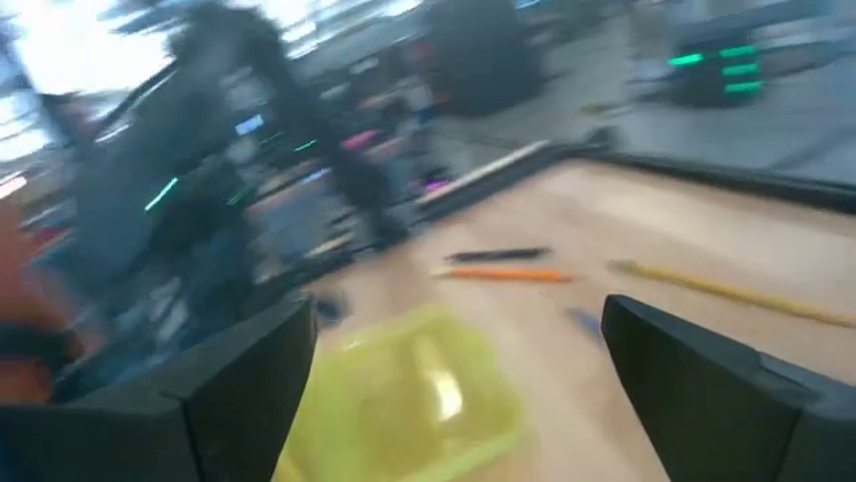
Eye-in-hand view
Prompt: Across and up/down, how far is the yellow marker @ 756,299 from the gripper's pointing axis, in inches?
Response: 9.4 inches right; 4.0 inches down.

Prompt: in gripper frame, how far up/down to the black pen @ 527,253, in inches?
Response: 5.8 inches down.

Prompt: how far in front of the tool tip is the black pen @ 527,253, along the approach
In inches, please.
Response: 15.6 inches.

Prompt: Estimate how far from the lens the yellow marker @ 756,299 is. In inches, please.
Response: 12.8 inches.

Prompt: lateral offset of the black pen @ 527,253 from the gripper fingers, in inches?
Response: 4.4 inches right.

